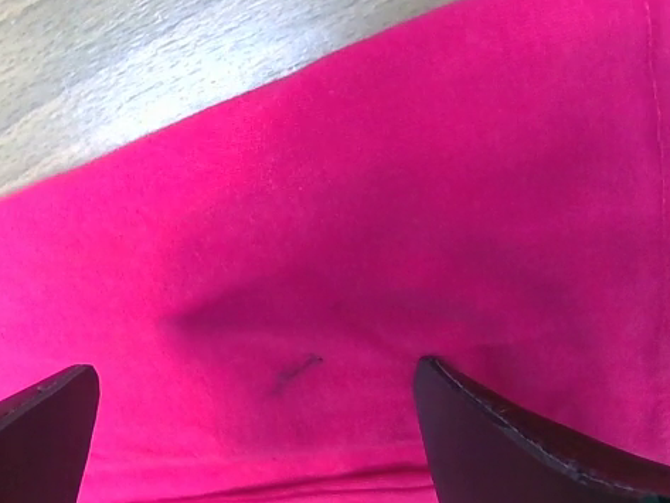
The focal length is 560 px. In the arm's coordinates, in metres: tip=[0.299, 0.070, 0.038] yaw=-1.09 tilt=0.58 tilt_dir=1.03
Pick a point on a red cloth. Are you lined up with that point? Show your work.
Red cloth: pixel (480, 189)
Spot straight below the gripper: (272, 351)
Gap right in the picture ~ 0.051 m
Gap up in the picture ~ 0.049 m
Picture right, in the arm's axes = (cos(yaw), sin(yaw)) = (cos(-1.09), sin(-1.09)) = (0.462, -0.887)
Picture up, in the arm's axes = (-sin(yaw), cos(yaw)) = (0.887, 0.462)
Move = gap right * picture right + gap up * picture up = 0.051 * (0.462, -0.887) + 0.049 * (0.887, 0.462) = (0.067, -0.023) m
New position = tip + move = (0.299, 0.070) + (0.067, -0.023) = (0.366, 0.047) m
Distance to move = sqrt(0.067**2 + (-0.023)**2) = 0.071 m
Lined up (within 0.02 m)? 0.071 >= 0.02, so no
